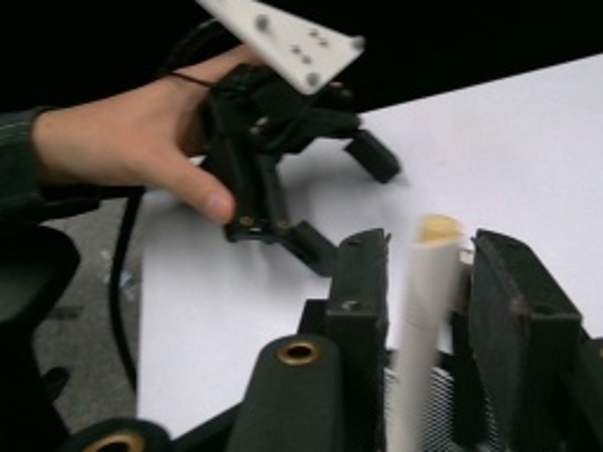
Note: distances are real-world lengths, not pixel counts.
The spot at (177, 309) and the spot at (561, 97) are 34.6cm apart.
distance from the spot at (274, 109) to the spot at (191, 250) is roughly 12.0cm
The estimated depth of the spot at (78, 189) from the camera is 33.9cm.
The depth at the spot at (206, 189) is 28.4cm.
Of the pair the spot at (274, 109) and the spot at (512, 446), the one farther out is the spot at (274, 109).
Between the spot at (561, 97) and the spot at (177, 309), the one that comes first in depth is the spot at (177, 309).
The distance between the lens and the spot at (191, 250) is 35.9cm.
The actual distance between the spot at (78, 189) and the spot at (512, 446) is close to 31.9cm.
